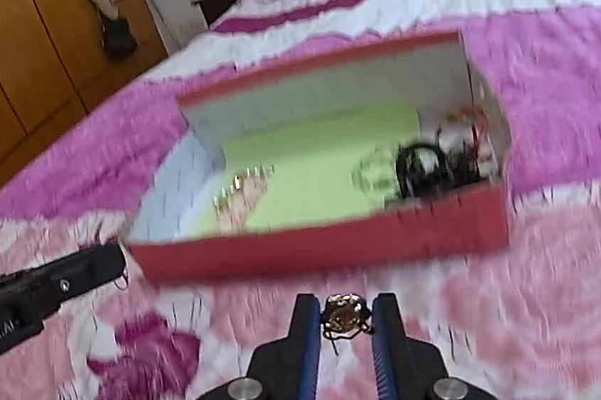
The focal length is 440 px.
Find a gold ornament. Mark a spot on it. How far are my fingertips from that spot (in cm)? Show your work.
Where the fingertips would meet: pixel (346, 317), depth ≈ 12.9 cm
Gold ornament: pixel (345, 315), depth ≈ 12.2 cm
Forward = object depth - fingertip depth = 12.2 - 12.9 = -0.7 cm
Right of the fingertips ≈ 0.0 cm
Down from the fingertips ≈ -0.3 cm
Distance = √(forward² + right² + down²) = √((-0.7)² + 0.0² + (-0.3)²) = 0.8 cm
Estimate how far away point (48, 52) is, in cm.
168.7
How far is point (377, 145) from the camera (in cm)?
37.1
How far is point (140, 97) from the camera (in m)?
0.73
